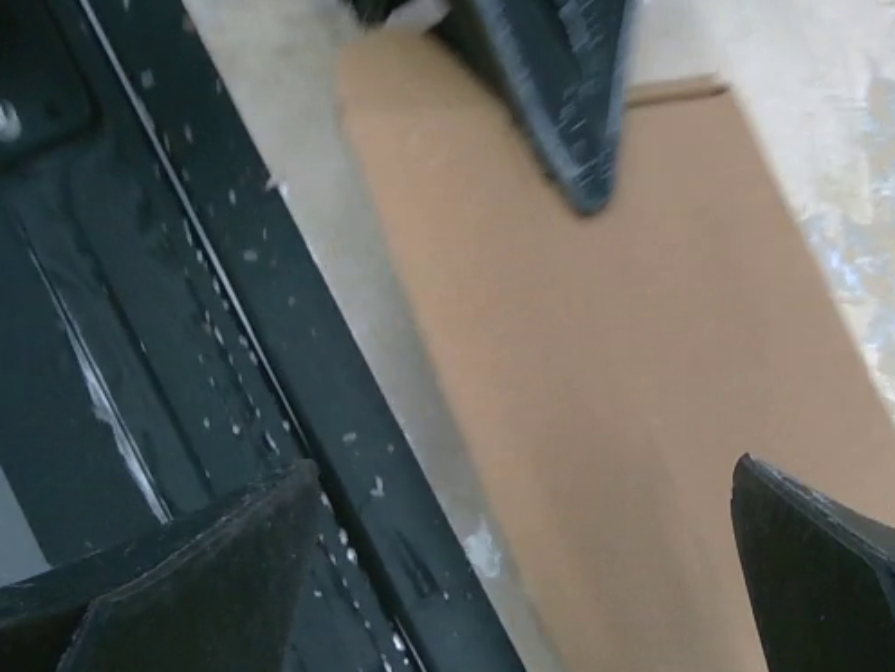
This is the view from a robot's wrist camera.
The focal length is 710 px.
Side offset from my fingertips to the cardboard at (625, 349)? Reply in plain English.
=> I'd say 2.6 cm to the right.
The cardboard at (625, 349) — how far ahead of the fingertips along the approach axis? Reply in plain English.
=> 4.2 cm more.
